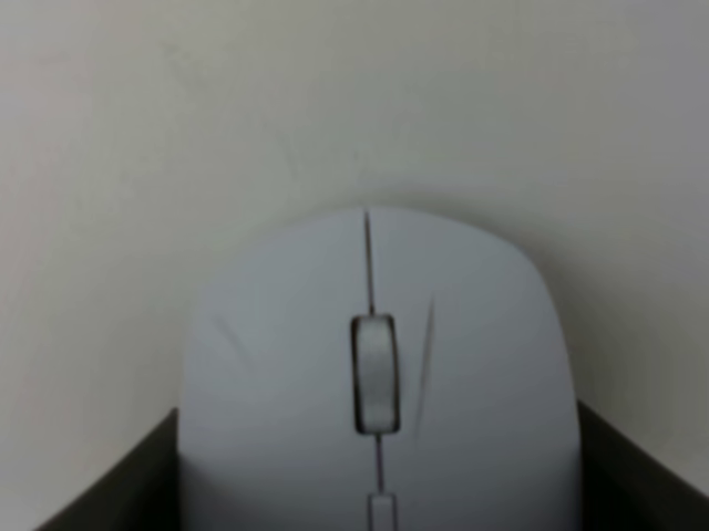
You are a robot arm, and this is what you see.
distance from camera to the surface at (605, 287)? A rough figure will do.
=> 12cm
the depth at the mouse at (377, 377)? A rough figure will do.
=> 10cm
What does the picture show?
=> A pale computer mouse with a scroll wheel sits on a light surface, with dark gripper parts at the lower edges.
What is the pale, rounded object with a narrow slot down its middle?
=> It is a computer mouse.
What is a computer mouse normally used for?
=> It is used to move a pointer and click on things on a computer screen.
